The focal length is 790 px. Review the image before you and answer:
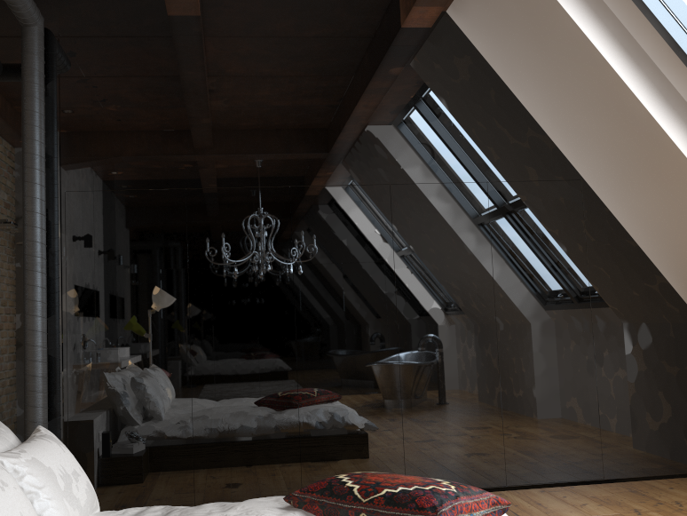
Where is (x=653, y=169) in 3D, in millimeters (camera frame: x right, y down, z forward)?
(1809, -518, 4624)

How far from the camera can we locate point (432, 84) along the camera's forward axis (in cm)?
528

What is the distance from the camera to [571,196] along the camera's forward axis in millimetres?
5350

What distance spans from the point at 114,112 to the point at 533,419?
3350mm

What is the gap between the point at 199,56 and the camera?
5.07 meters

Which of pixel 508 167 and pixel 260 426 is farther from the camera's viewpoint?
pixel 508 167

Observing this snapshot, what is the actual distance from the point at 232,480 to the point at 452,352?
1606mm

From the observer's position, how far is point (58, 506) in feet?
8.64

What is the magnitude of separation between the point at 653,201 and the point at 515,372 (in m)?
1.38

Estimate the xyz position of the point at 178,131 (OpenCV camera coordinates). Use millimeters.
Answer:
(-1054, -807, 5007)

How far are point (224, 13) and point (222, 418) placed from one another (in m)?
2.61

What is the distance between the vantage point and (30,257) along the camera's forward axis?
15.0 feet

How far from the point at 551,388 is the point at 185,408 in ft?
7.79

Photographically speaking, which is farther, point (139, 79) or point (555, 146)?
point (555, 146)

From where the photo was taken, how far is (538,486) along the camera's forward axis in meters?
5.15

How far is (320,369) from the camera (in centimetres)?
501

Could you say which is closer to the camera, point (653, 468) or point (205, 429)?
point (205, 429)

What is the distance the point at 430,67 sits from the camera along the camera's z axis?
17.3 ft

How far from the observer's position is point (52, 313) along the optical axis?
4.80 metres

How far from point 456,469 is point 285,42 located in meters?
2.99

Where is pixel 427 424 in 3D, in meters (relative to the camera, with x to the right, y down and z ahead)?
(0.54, 1.06, 5.08)
